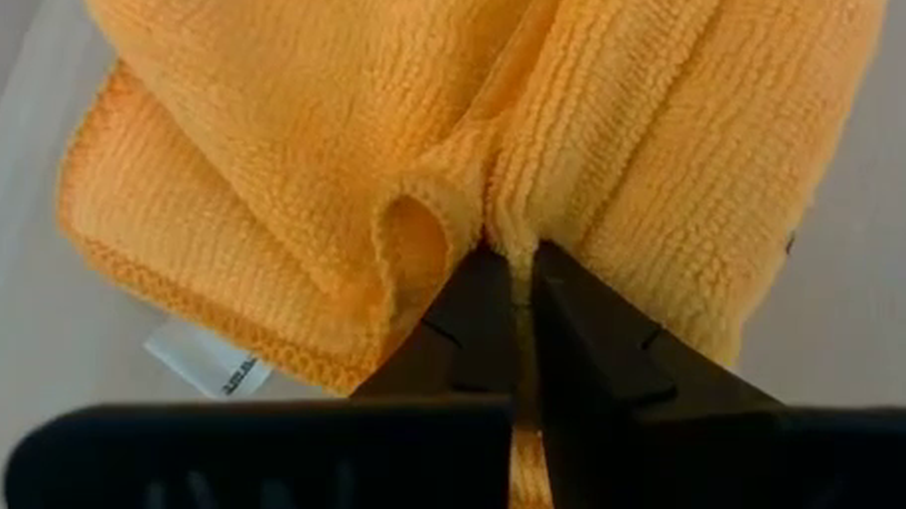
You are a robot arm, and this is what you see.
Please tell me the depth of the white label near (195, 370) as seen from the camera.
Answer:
0.109 m
